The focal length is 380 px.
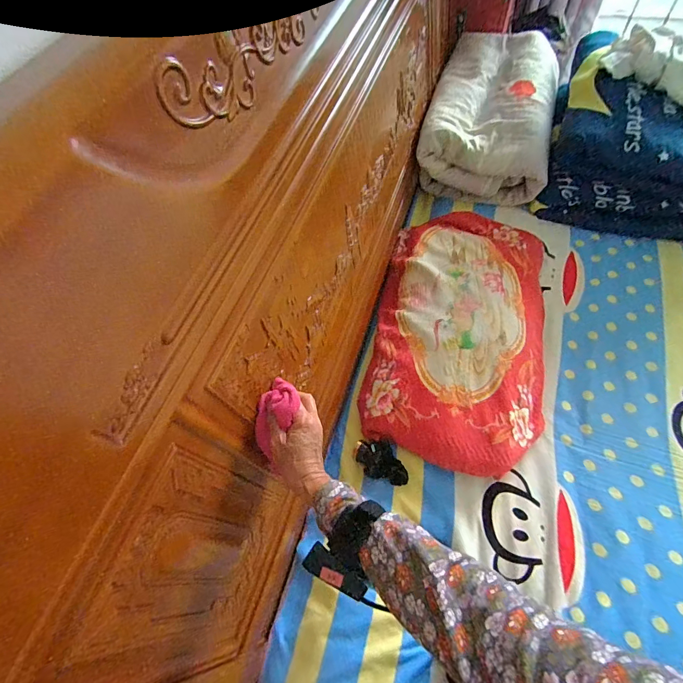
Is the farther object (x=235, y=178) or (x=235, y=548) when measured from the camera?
(x=235, y=548)

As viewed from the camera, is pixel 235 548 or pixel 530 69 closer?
pixel 235 548

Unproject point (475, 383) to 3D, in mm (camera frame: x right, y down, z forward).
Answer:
(270, 86, 767)

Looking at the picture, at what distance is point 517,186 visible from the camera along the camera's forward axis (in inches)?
40.38

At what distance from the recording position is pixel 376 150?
2.426 feet

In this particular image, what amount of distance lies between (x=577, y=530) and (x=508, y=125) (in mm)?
955

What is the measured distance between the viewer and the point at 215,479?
0.431 m

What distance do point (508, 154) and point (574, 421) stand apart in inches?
26.38

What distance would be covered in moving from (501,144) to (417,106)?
0.234 metres

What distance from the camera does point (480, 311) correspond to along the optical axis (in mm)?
829

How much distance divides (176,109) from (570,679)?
46.2cm

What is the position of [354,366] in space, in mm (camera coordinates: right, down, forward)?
(29, 58, 871)

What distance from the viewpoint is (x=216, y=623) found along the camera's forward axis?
0.480 meters

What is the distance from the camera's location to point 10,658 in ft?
0.805

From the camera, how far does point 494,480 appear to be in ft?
2.409

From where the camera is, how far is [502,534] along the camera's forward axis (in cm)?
70.5

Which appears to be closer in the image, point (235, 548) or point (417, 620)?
point (417, 620)

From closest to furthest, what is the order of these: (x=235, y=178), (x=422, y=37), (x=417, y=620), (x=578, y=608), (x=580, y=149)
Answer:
(x=417, y=620) < (x=235, y=178) < (x=578, y=608) < (x=422, y=37) < (x=580, y=149)

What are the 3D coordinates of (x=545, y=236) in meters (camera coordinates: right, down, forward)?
(0.551, -0.285, 1.024)

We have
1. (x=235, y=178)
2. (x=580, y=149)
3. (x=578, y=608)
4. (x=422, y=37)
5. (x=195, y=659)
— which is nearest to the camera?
(x=235, y=178)

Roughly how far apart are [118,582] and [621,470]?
854mm

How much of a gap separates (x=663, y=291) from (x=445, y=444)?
68.2 cm

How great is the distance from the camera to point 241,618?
542 millimetres
